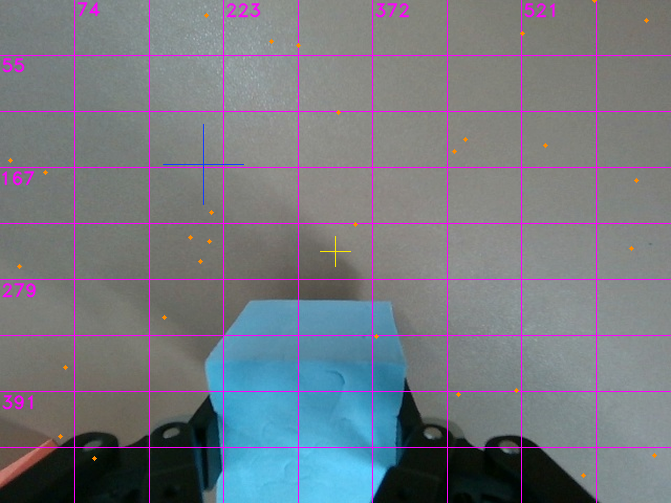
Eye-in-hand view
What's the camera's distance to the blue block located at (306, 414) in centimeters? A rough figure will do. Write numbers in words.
Twelve centimetres.
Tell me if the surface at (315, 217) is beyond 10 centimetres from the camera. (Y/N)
Y.
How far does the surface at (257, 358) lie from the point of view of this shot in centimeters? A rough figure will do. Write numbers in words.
Twelve centimetres.
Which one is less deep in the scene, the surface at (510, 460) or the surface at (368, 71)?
The surface at (510, 460).
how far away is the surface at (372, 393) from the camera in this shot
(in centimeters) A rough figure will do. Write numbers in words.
Twelve centimetres.
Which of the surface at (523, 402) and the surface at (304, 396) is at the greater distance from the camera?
The surface at (523, 402).
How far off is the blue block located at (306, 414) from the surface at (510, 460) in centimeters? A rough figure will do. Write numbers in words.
Six centimetres.
